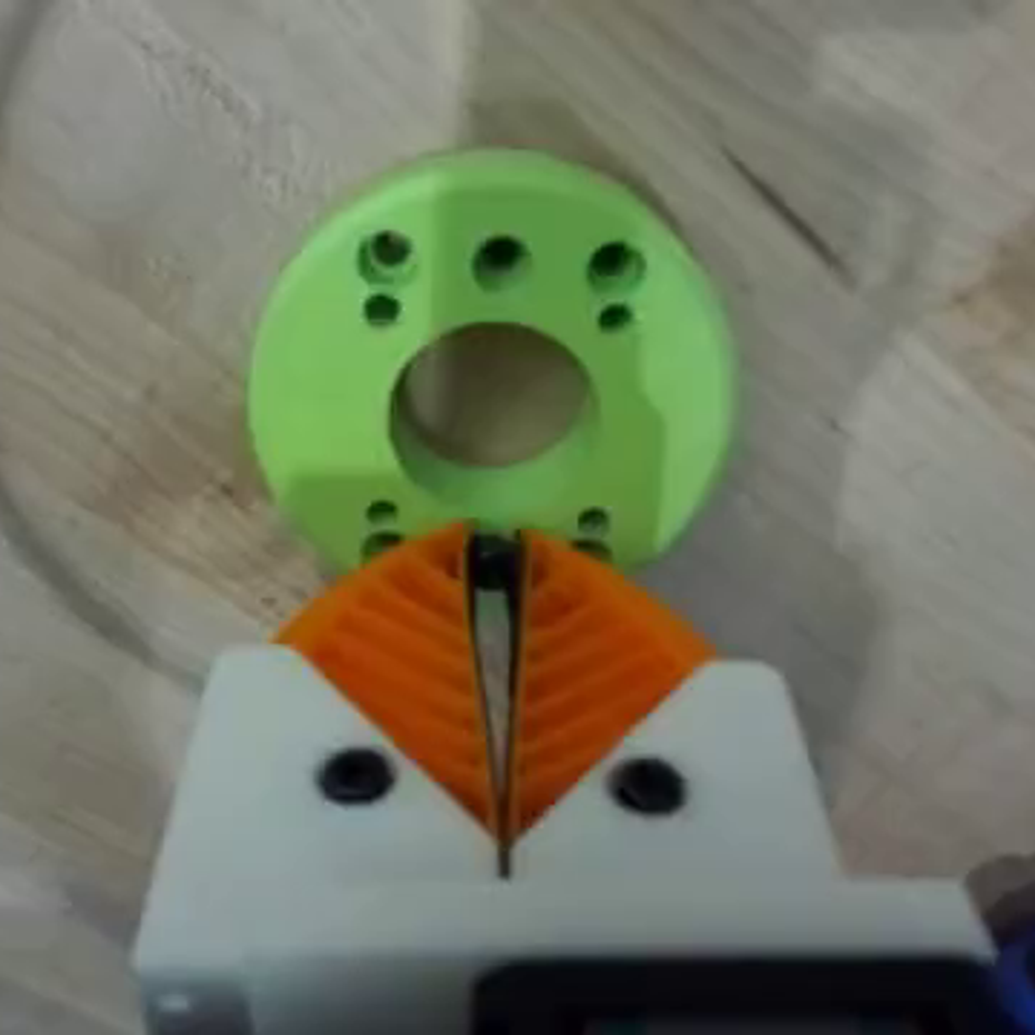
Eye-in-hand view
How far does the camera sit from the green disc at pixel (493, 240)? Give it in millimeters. 180
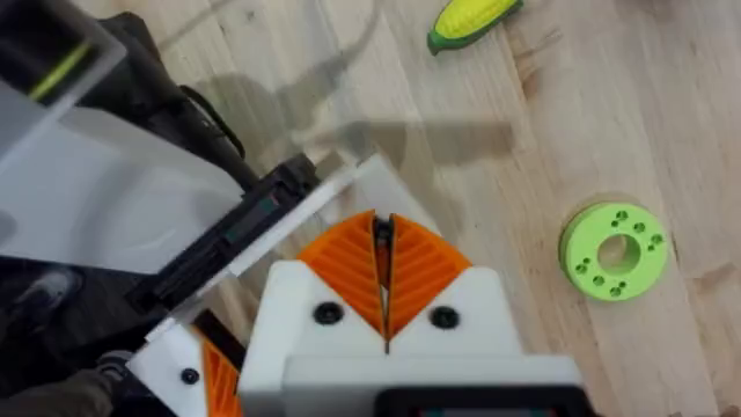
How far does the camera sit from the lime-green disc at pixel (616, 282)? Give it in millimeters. 373
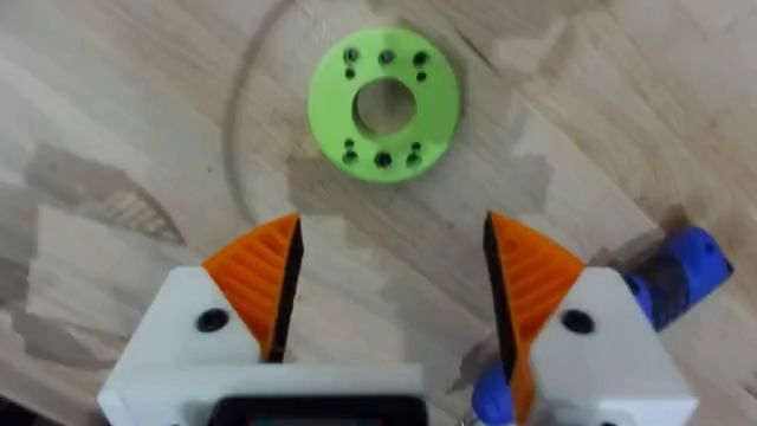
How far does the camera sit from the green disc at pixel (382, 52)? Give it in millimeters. 240
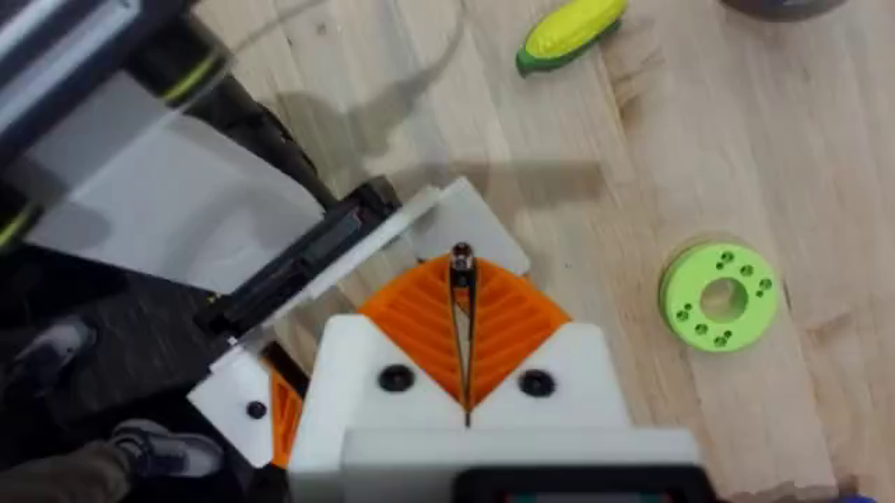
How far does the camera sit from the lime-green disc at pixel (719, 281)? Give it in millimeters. 418
